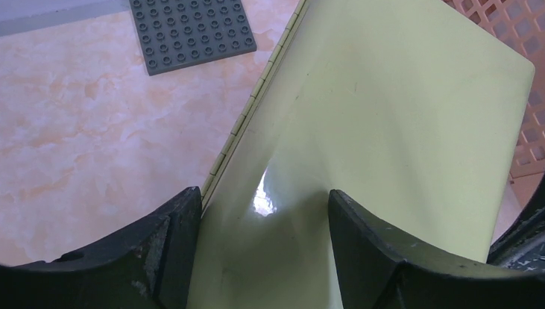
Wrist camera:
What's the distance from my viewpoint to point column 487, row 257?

19.0 centimetres.

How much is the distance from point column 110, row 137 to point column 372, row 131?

28.6 centimetres.

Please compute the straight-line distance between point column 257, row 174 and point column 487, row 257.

15.1 centimetres.

